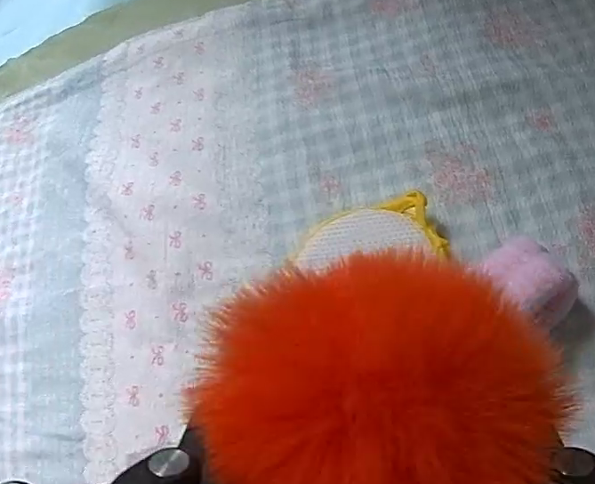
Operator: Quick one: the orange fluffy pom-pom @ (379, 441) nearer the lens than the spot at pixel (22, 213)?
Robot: Yes
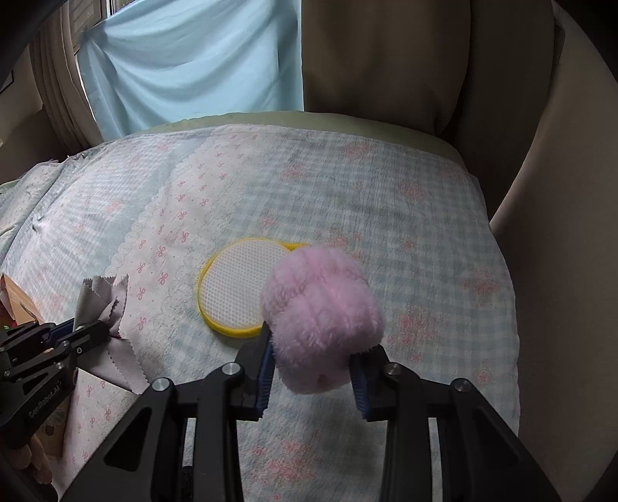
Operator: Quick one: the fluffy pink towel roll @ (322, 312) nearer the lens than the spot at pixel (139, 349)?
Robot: Yes
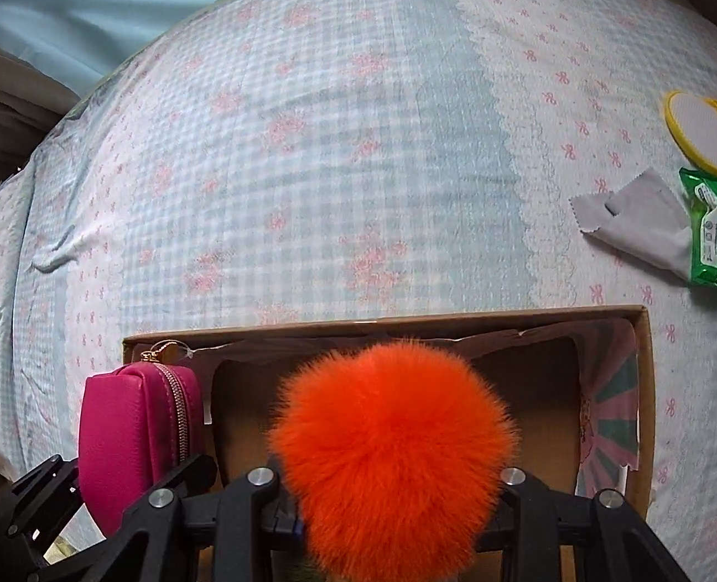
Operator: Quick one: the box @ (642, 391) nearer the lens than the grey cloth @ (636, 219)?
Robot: Yes
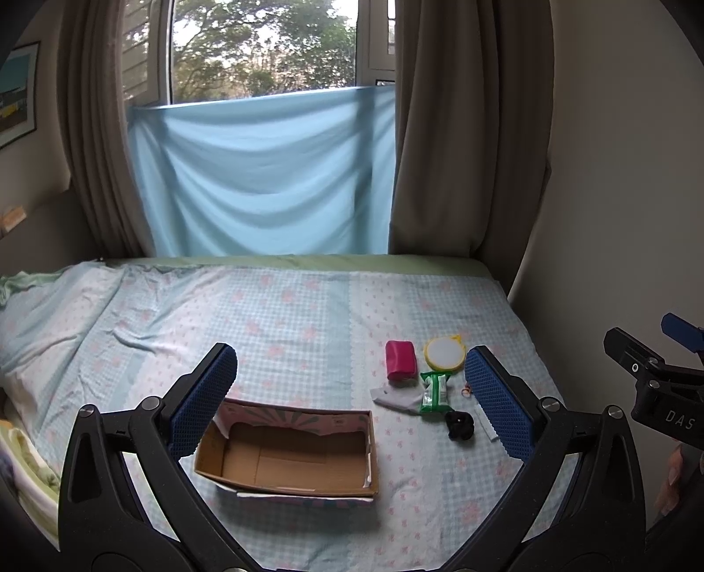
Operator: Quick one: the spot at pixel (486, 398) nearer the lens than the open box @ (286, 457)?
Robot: Yes
